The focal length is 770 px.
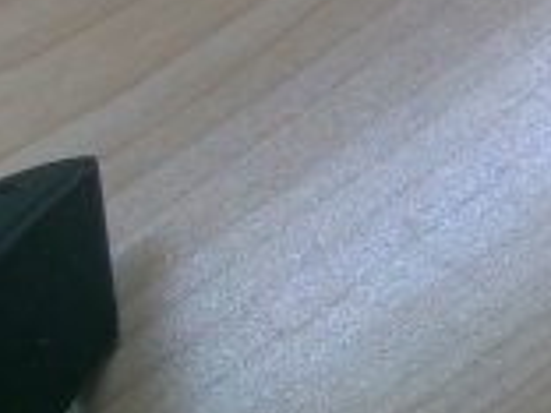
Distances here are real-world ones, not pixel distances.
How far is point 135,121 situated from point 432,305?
2.01 inches

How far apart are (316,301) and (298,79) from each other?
0.113ft

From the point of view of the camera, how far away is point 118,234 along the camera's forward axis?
0.365 ft

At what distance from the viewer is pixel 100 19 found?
12.5 centimetres

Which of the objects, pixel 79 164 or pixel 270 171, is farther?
pixel 270 171

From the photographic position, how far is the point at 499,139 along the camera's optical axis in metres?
0.107

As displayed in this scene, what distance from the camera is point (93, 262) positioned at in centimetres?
8.7

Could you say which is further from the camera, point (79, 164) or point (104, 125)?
point (104, 125)

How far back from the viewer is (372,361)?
0.326ft

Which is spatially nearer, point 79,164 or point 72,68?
point 79,164

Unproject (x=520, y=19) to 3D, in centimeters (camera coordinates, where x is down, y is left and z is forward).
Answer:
(-2.9, -3.8, 11.4)

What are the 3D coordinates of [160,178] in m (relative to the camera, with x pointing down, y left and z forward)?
(-0.004, 0.016, 0.113)

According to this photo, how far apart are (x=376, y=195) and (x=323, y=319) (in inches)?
0.73

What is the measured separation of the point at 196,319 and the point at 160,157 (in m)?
0.025

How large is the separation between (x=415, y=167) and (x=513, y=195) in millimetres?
15

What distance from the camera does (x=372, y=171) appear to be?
0.357ft

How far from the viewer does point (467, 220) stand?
10.4cm

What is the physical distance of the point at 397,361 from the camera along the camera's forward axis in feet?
0.324

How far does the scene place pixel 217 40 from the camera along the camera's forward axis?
121 millimetres

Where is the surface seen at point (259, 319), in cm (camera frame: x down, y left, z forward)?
(1.5, 0.2, 10.4)

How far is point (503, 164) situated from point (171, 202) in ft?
0.155
